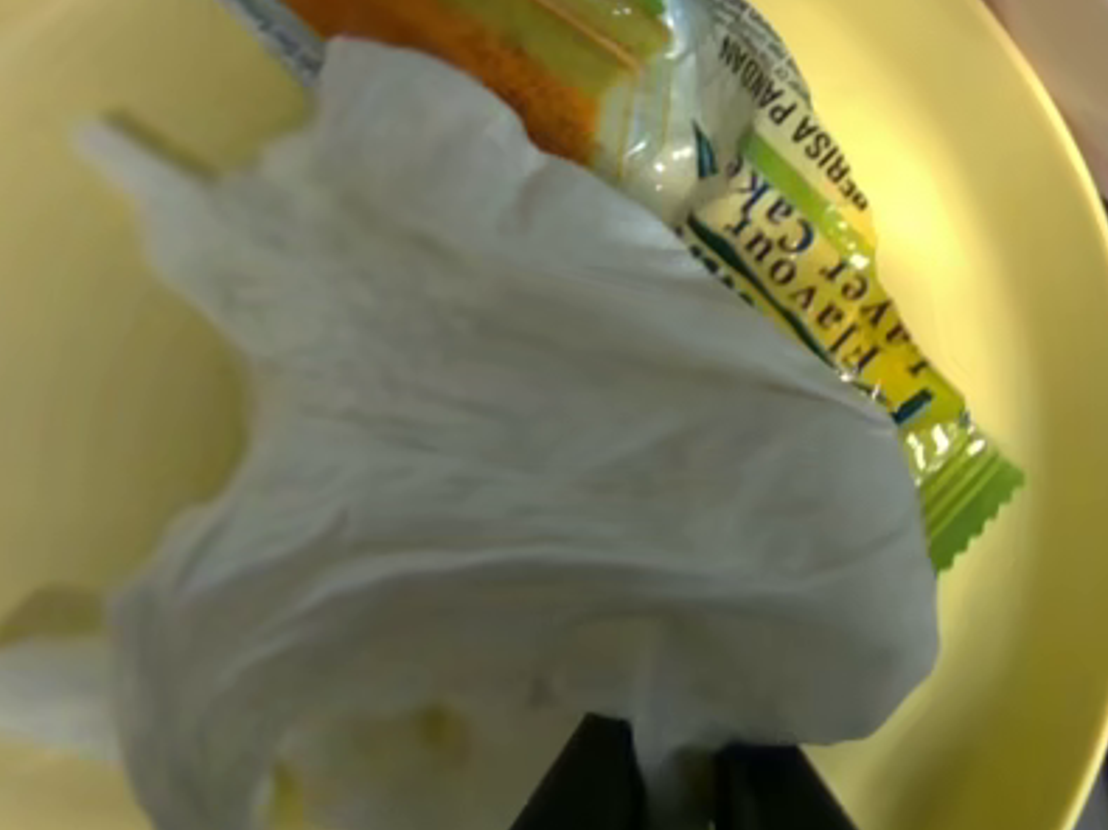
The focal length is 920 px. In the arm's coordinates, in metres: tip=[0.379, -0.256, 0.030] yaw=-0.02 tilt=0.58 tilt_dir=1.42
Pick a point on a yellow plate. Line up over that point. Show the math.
Yellow plate: pixel (4, 388)
Spot straight below the gripper: (660, 736)
Offset right in the picture ≈ -0.086 m
Offset up in the picture ≈ 0.039 m
Picture right, in the arm's axes = (cos(yaw), sin(yaw)) = (cos(-0.02), sin(-0.02)) = (1.000, -0.020)
Picture up, in the arm's axes = (-sin(yaw), cos(yaw)) = (0.020, 1.000)
Move = offset right × picture right + offset up × picture up = -0.086 × (1.000, -0.020) + 0.039 × (0.020, 1.000) = (-0.085, 0.041) m
Goal = tip + move = (0.379, -0.256) + (-0.085, 0.041) = (0.294, -0.215) m
Length of the move = √((-0.085)² + 0.041²) = 0.094 m
Lined up already (within 0.02 m)? 0.094 ≥ 0.02, so no
